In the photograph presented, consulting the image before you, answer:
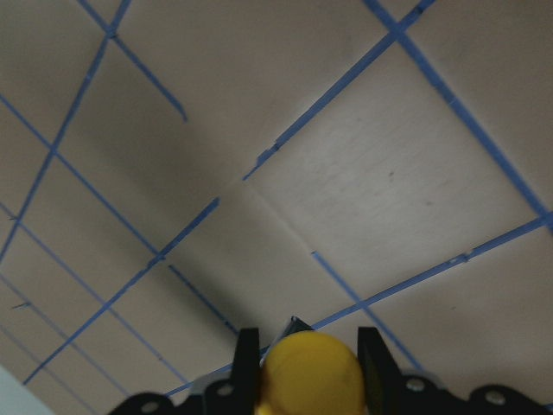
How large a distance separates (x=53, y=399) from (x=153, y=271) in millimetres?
842

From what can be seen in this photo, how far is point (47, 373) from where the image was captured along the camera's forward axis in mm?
1116

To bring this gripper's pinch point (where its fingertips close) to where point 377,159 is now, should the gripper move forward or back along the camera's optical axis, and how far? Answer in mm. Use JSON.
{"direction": "forward", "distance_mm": 281}

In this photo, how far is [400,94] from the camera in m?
0.398

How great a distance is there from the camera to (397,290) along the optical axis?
20.49 inches

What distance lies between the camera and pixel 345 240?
511 mm

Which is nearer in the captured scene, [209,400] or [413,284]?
[209,400]

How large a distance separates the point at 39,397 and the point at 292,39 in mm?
1372

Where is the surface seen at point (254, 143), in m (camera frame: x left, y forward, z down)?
(0.033, 0.488, -0.075)

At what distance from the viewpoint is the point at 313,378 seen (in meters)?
0.146

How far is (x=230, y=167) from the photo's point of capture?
1.705ft

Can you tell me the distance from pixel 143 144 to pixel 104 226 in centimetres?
20.5

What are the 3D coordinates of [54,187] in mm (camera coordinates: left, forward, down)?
(386, 678, -30)

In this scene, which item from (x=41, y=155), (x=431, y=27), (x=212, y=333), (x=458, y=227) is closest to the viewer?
(x=431, y=27)

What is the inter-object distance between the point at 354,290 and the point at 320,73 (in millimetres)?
291

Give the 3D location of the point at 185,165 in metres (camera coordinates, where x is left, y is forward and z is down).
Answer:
(0.132, 0.547, -0.054)

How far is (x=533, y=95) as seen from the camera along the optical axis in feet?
1.168

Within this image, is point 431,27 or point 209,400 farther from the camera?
point 431,27

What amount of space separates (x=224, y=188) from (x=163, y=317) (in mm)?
347

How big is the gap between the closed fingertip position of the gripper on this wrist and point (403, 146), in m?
0.313

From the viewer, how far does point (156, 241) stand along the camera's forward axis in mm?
650

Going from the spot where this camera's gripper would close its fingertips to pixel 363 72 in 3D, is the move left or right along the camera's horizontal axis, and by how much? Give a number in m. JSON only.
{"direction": "right", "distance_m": 0.071}

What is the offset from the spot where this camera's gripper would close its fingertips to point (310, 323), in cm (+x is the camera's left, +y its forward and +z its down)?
(-3.4, 45.3, 12.2)

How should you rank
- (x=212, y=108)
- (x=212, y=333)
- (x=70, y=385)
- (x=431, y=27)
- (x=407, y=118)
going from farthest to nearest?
(x=70, y=385) > (x=212, y=333) > (x=212, y=108) > (x=407, y=118) > (x=431, y=27)

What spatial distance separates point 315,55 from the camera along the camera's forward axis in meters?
0.409

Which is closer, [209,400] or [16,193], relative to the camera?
[209,400]

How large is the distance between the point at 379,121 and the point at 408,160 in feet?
0.172
